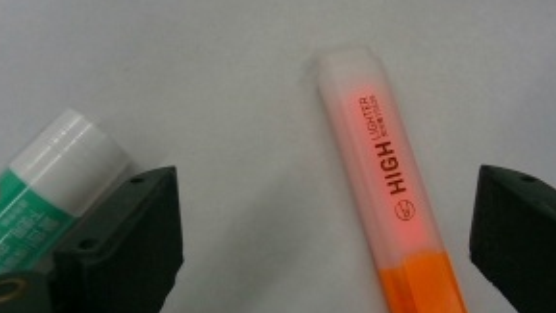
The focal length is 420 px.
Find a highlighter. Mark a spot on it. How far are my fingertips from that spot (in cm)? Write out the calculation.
Where the fingertips would meet: at (329, 189), depth ~ 11.4 cm
Highlighter: at (397, 219), depth ~ 14.3 cm
Forward = object depth - fingertip depth = 14.3 - 11.4 = 2.9 cm
Right of the fingertips ~ 2.6 cm
Down from the fingertips ~ 1.2 cm
Total distance = sqrt(forward**2 + right**2 + down**2) = sqrt(2.9**2 + 2.6**2 + 1.2**2) = 4.1 cm
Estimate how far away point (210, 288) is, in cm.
14.2
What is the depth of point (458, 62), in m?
0.18
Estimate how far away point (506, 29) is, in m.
0.19
